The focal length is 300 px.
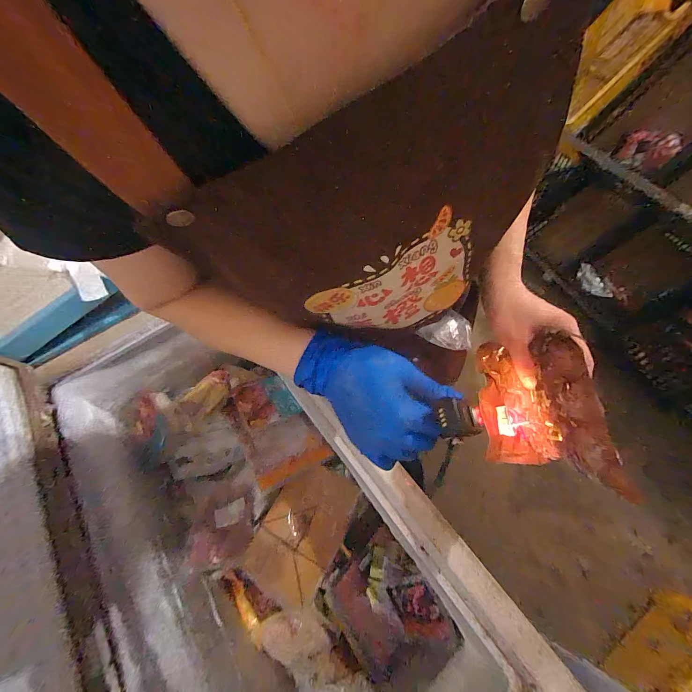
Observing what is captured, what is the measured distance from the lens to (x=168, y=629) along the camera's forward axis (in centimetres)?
47.3

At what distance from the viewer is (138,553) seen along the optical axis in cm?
51.5

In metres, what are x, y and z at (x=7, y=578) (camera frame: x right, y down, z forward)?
(-0.375, 0.258, 0.333)

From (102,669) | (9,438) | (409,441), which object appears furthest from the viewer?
(9,438)

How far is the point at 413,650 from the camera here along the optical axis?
0.583 m

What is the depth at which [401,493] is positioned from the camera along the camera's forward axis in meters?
0.460

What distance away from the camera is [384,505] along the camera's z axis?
0.461m

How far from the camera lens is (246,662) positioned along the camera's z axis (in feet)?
2.079

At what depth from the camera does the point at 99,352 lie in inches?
22.33

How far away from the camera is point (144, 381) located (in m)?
0.676

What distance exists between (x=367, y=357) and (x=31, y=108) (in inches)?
9.07

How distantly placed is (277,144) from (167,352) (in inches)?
24.63

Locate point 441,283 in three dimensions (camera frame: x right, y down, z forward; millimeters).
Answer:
(83, -54, 259)

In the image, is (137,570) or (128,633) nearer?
(128,633)

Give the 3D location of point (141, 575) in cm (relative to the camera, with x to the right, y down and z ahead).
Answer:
(-33.7, 37.8, 49.4)

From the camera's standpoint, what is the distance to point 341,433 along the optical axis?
50.8cm

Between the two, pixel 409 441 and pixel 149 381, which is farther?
pixel 149 381

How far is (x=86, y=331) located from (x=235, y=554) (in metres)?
0.540

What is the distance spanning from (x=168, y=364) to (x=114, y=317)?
6.07 inches

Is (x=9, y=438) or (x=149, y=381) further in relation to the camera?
(x=149, y=381)

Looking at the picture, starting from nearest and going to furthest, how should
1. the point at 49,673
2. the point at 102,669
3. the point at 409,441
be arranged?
the point at 409,441 < the point at 49,673 < the point at 102,669

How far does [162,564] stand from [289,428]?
1.133 ft

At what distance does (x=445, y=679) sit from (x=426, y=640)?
0.112 metres
